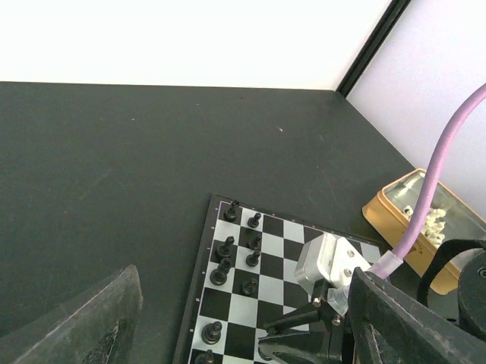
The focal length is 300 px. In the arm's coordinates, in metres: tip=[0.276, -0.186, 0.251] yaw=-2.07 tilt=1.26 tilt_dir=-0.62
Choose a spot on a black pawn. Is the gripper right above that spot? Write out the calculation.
Black pawn: at (211, 331)
Where the gripper would land: below the image
Offset right in the image ~ 0.041 m
Offset up in the image ~ 0.059 m
Image right, in the arm's axes = (cos(yaw), sin(yaw)) = (cos(-2.07), sin(-2.07)) = (-0.479, -0.878)
Image up, in the arm's axes = (-sin(yaw), cos(yaw)) = (0.878, -0.479)
Move = offset right * image right + offset up * image up = 0.041 * (-0.479, -0.878) + 0.059 * (0.878, -0.479) = (0.032, -0.064) m
Target = tip + move = (0.276, -0.186) + (0.032, -0.064) = (0.308, -0.250) m
Length of the move = sqrt(0.032**2 + (-0.064)**2) = 0.072 m
Lined up (within 0.02 m)? 0.072 >= 0.02, so no
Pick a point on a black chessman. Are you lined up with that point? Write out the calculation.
Black chessman: at (218, 277)
Where the gripper would land: below the image
Offset right in the image ~ 0.042 m
Offset up in the image ~ 0.117 m
Image right, in the arm's axes = (cos(yaw), sin(yaw)) = (cos(-2.07), sin(-2.07)) = (-0.479, -0.878)
Image up, in the arm's axes = (-sin(yaw), cos(yaw)) = (0.878, -0.479)
Move = offset right * image right + offset up * image up = 0.042 * (-0.479, -0.878) + 0.117 * (0.878, -0.479) = (0.083, -0.093) m
Target = tip + move = (0.276, -0.186) + (0.083, -0.093) = (0.359, -0.279) m
Length of the move = sqrt(0.083**2 + (-0.093)**2) = 0.125 m
Lined up (within 0.02 m)? 0.125 >= 0.02, so no
